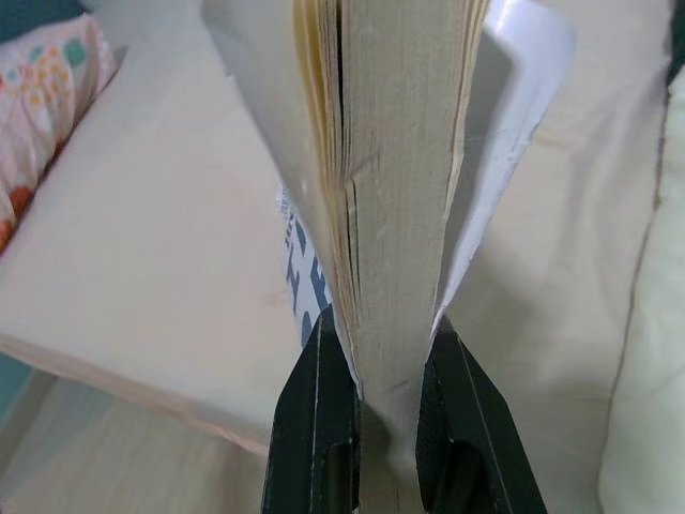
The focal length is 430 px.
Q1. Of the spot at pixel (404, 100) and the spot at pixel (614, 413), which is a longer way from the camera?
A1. the spot at pixel (614, 413)

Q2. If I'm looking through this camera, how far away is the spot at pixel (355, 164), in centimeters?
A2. 6.2 cm

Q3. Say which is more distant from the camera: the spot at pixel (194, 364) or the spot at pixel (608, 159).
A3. the spot at pixel (194, 364)

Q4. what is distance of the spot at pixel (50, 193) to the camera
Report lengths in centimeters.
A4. 76.3 cm

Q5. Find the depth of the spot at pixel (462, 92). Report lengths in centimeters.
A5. 6.2 cm

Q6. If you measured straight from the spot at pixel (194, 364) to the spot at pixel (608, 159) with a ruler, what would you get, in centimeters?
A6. 38.5 cm

